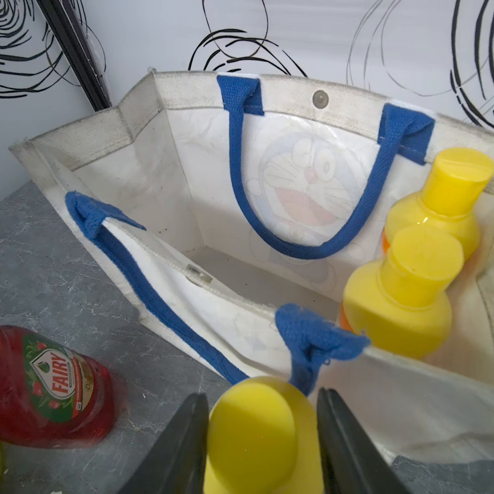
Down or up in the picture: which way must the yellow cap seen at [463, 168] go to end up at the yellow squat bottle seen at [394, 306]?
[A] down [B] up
A
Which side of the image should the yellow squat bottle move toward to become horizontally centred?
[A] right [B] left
B
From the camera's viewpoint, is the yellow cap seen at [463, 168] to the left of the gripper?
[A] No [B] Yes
A
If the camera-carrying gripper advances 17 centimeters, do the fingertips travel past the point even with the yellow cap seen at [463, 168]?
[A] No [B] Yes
B
